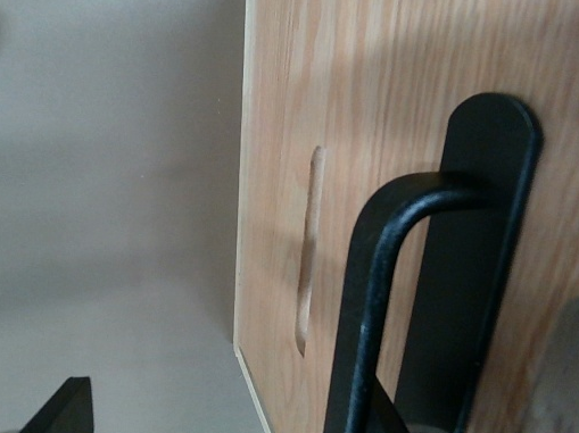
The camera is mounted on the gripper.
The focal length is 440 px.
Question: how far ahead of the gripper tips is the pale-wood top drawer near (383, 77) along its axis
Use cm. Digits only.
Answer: 1.9

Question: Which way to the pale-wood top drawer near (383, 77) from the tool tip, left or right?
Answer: right

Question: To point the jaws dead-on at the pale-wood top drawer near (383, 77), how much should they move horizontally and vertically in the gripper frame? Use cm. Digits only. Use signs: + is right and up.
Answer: (6.2, 10.4)

